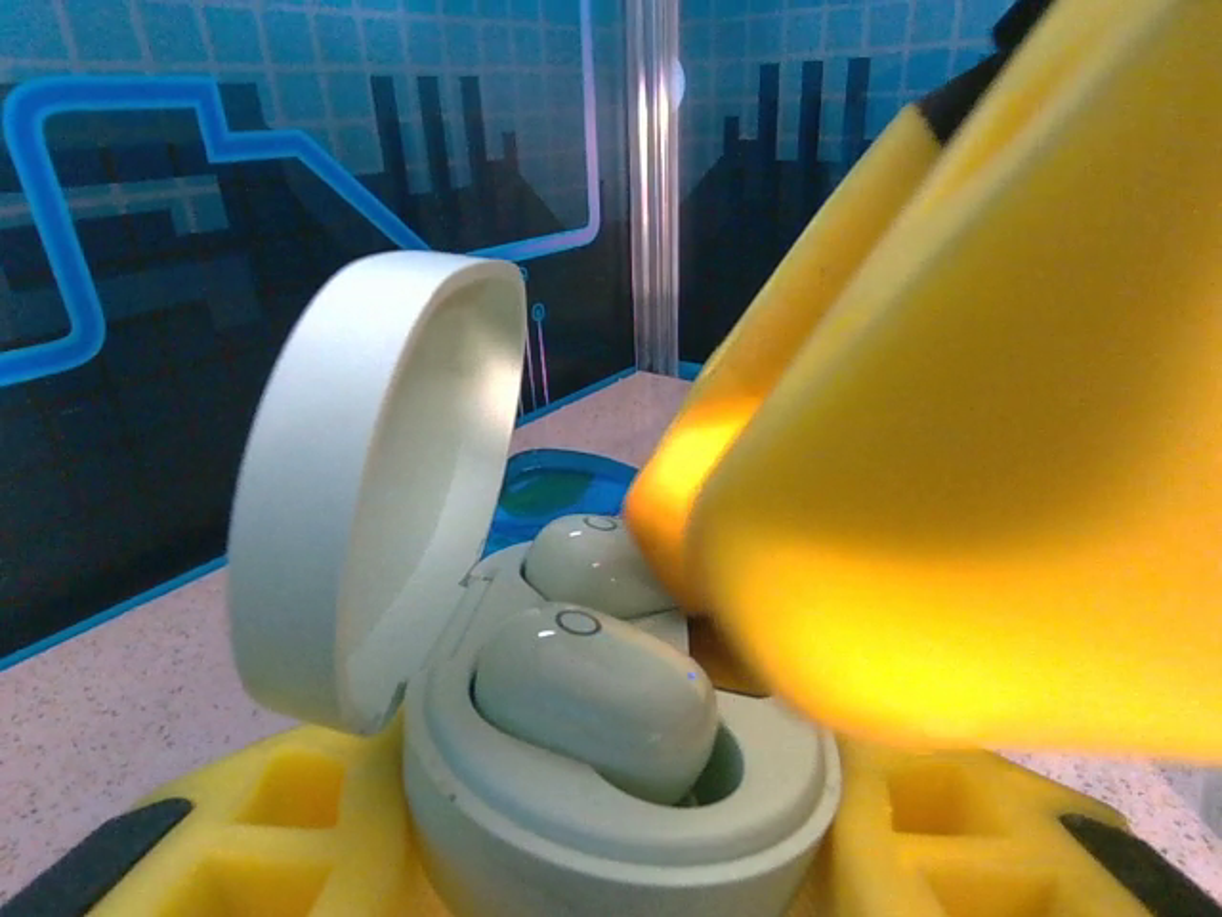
[request] How long is the seated earbud seen at (569, 679)? Give it in cm. Just the number.
[reply] 2.1
[request] Camera-to-charging case range? Give it in cm. Just the number.
[reply] 6.2
